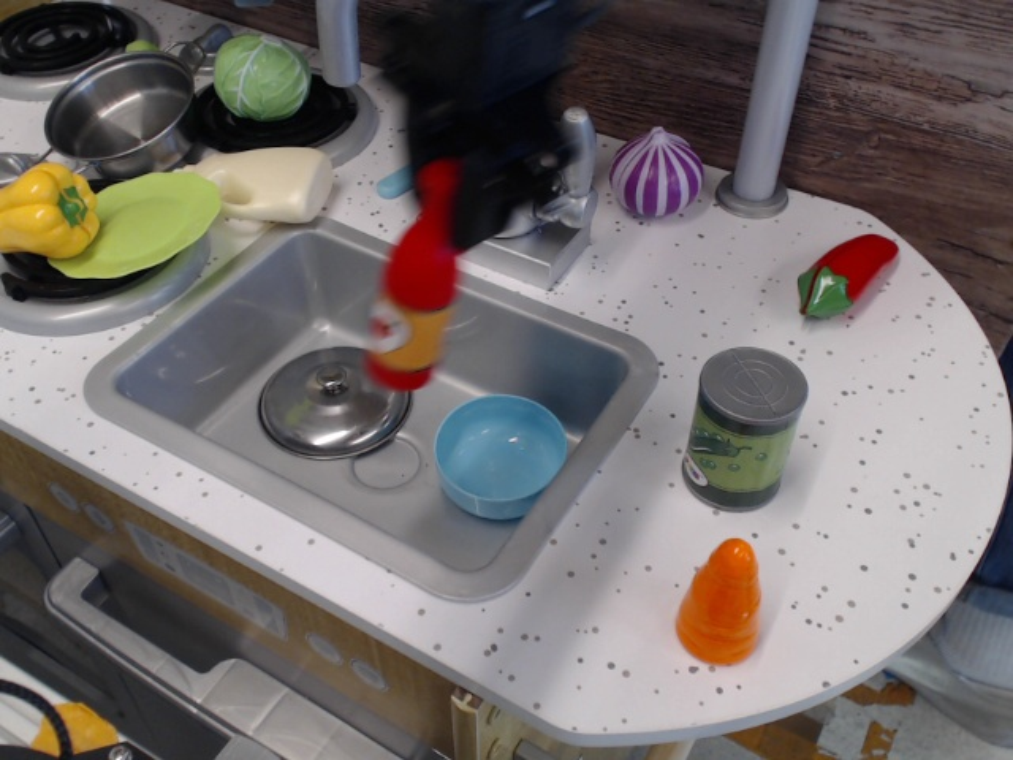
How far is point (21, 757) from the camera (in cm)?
25.6
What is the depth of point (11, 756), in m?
0.257
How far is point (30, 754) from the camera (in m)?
0.257
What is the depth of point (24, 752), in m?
0.257
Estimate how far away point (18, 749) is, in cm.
25.8
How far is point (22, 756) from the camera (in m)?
0.257
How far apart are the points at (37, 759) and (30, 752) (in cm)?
0.3
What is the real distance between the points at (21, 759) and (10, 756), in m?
0.003
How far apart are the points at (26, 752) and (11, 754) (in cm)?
0.4
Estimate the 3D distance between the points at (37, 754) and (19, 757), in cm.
0.4
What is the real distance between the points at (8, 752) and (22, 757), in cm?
0.4
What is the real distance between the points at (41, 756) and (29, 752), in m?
0.004
